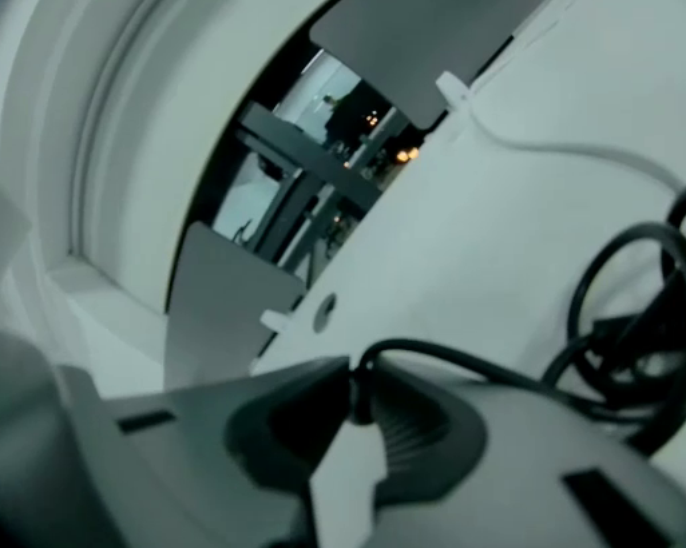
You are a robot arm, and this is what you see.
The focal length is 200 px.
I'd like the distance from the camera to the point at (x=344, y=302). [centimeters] 25.9 centimeters.
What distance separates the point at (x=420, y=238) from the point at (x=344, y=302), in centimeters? 12.7 centimeters.
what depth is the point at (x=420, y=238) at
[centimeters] 18.4 centimeters.
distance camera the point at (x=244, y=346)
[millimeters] 463 millimeters.
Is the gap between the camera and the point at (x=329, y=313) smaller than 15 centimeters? Nope.
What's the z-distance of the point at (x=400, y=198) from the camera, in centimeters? 26.1 centimeters.
